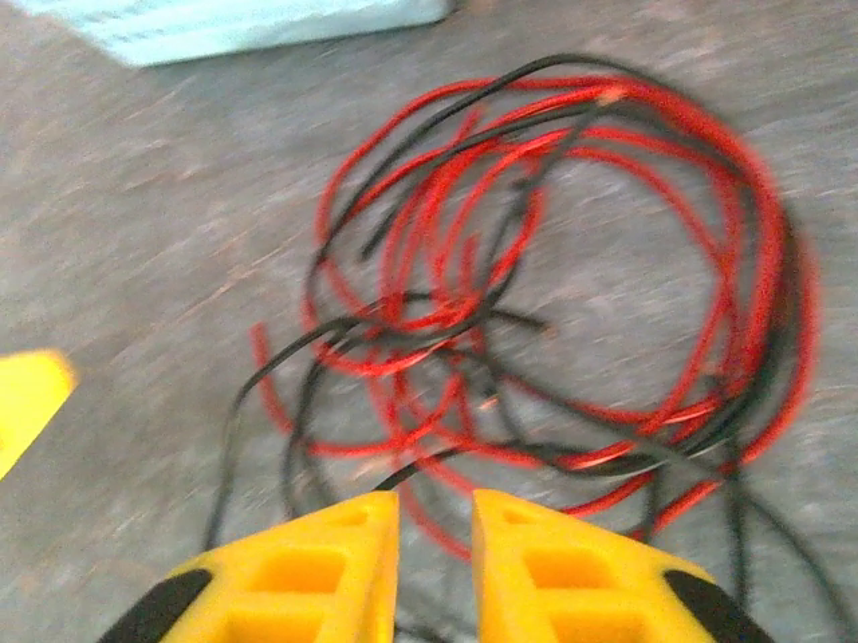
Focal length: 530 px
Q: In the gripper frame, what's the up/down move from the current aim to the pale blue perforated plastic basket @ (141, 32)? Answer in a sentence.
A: The up/down move of the end effector in its own frame that lines it up with the pale blue perforated plastic basket is 8.6 cm up.
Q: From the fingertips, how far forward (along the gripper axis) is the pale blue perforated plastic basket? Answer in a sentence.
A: The axial distance from the jaws to the pale blue perforated plastic basket is 20.8 cm.
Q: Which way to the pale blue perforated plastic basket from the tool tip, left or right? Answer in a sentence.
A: With respect to the fingers, the pale blue perforated plastic basket is located on the left.
